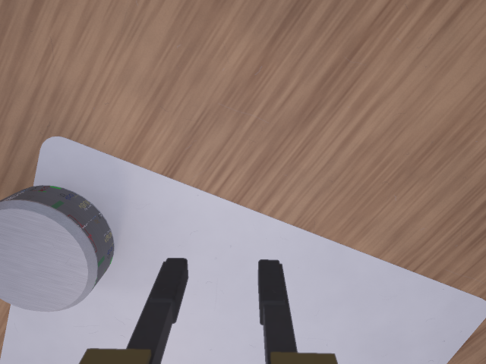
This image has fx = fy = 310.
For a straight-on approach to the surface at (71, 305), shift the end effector 10.9 cm left and 6.3 cm down.
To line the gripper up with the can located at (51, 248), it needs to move 11.2 cm left.
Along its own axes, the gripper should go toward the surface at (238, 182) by 0.5 cm right and 1.4 cm up.
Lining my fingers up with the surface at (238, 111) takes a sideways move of 0.6 cm right.
